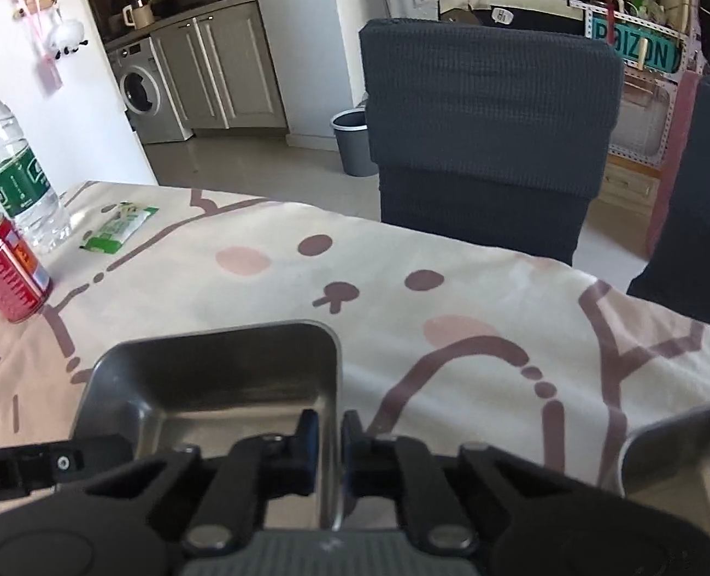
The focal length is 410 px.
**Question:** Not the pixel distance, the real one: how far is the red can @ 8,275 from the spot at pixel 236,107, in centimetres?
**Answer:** about 225.1 cm

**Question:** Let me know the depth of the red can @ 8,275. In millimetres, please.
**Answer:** about 264 mm

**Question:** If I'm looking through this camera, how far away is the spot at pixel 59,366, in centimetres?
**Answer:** about 24.3 cm

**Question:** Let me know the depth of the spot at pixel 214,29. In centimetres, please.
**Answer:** about 182.5 cm

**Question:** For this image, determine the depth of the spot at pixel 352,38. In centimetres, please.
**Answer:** about 166.1 cm

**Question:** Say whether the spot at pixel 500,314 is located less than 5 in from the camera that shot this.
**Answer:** no

